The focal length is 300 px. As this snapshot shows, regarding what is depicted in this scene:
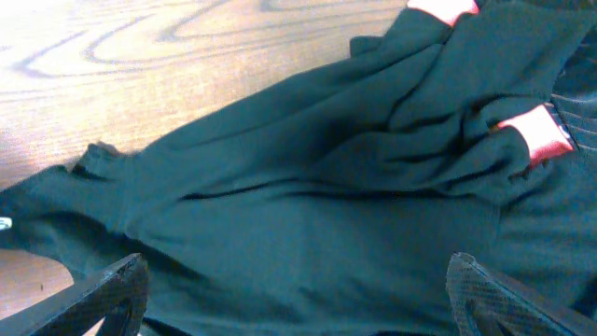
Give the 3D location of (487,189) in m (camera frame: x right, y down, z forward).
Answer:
(0.170, 0.020, 0.267)

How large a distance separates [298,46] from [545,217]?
11.92 inches

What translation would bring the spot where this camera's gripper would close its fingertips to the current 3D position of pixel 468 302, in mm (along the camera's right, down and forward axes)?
(47, 2, -13)

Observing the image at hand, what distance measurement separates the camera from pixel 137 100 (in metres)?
0.362

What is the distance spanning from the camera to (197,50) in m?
0.377

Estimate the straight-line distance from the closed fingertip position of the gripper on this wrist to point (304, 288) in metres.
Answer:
0.191

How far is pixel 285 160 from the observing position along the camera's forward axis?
290 millimetres

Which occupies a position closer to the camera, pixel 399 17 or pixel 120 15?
pixel 399 17

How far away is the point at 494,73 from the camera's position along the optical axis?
0.960ft

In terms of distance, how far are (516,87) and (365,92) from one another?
0.147m

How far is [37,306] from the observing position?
0.061 m

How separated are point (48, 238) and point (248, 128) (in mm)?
229

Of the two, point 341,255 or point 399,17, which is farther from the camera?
point 399,17

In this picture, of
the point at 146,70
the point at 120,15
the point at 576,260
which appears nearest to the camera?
the point at 576,260

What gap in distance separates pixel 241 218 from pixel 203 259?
5.6 cm

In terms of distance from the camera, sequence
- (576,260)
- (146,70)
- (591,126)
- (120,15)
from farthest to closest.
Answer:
(120,15), (146,70), (591,126), (576,260)

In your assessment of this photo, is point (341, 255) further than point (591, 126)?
No

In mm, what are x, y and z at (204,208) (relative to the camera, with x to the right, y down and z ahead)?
(-89, 41, 296)

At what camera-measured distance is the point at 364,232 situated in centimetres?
27.1

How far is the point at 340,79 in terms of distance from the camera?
0.312 metres

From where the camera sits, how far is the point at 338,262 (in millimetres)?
272

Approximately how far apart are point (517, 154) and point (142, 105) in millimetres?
397

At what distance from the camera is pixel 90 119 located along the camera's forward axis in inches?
14.19

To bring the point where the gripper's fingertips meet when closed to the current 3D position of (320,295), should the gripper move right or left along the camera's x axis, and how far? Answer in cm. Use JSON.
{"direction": "right", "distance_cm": 2.2}

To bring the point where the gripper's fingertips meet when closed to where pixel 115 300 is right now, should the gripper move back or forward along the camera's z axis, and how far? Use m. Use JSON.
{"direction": "back", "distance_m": 0.018}

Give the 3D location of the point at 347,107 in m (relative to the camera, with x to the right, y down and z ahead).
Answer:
(0.050, -0.057, 0.294)

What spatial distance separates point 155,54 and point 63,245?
9.48 inches
